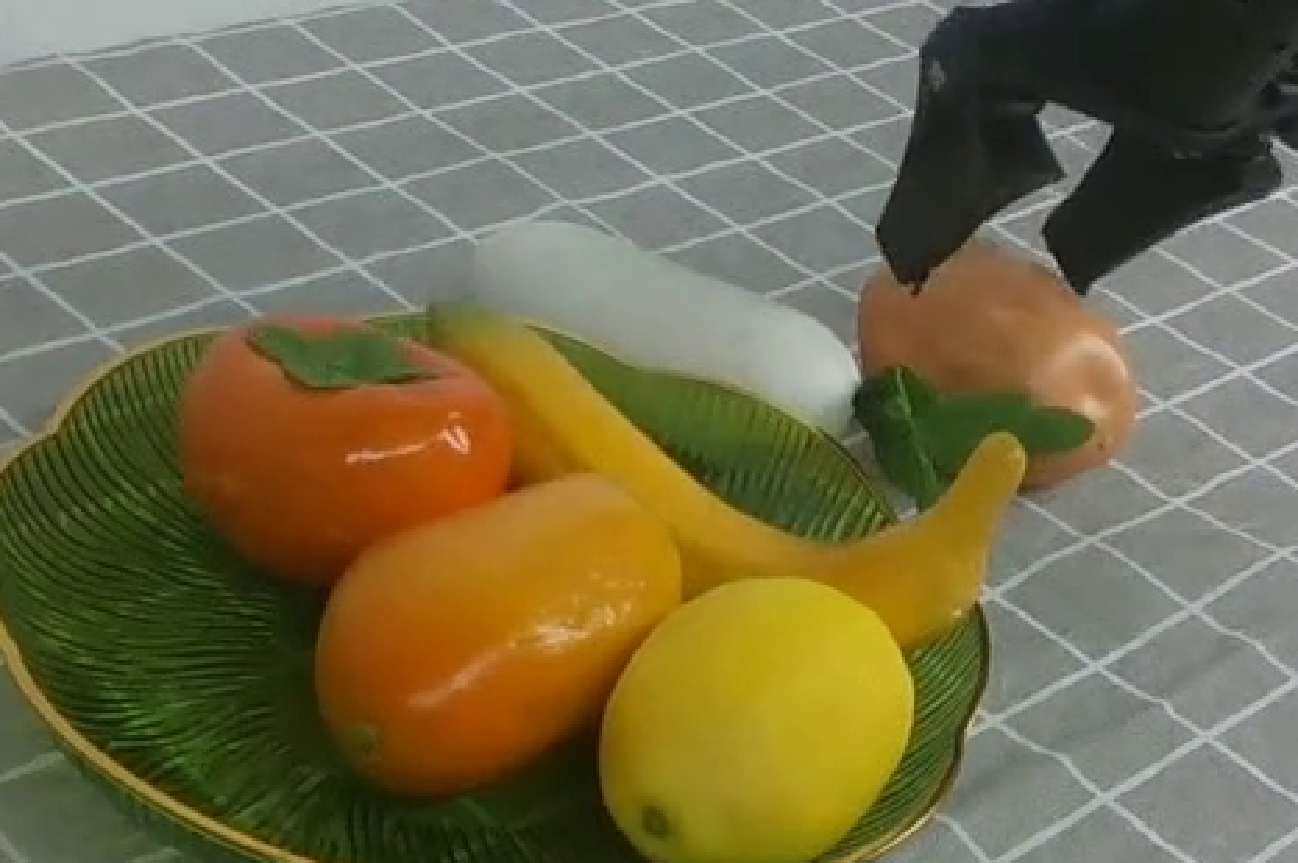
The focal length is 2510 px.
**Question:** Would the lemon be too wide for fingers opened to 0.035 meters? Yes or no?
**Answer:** yes

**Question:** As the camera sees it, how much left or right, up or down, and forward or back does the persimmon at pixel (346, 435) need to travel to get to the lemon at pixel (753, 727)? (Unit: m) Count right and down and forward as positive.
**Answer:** +0.103, +0.071, -0.068

